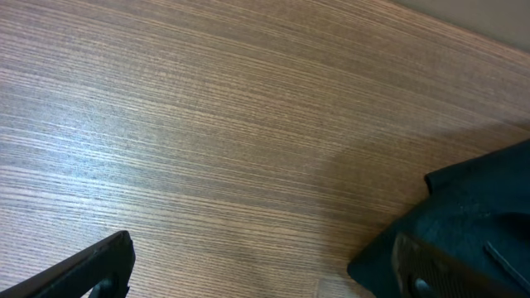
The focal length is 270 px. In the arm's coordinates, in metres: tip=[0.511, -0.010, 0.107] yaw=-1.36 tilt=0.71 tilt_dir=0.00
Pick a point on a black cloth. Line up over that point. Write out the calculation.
Black cloth: pixel (469, 219)
Where the gripper would land: (236, 228)
Gap right in the image ≈ 0.180 m
Gap up in the image ≈ 0.009 m
Image right, in the arm's axes = (cos(yaw), sin(yaw)) = (cos(-1.36), sin(-1.36)) = (0.209, -0.978)
Image up, in the arm's axes = (-sin(yaw), cos(yaw)) = (0.978, 0.209)
Move = gap right × image right + gap up × image up = 0.180 × (0.209, -0.978) + 0.009 × (0.978, 0.209) = (0.046, -0.174) m
New position = tip + move = (0.511, -0.010) + (0.046, -0.174) = (0.557, -0.184) m
Distance to move = √(0.046² + (-0.174)²) = 0.180 m
Lined up before the move (within 0.02 m)? 0.180 ≥ 0.02, so no
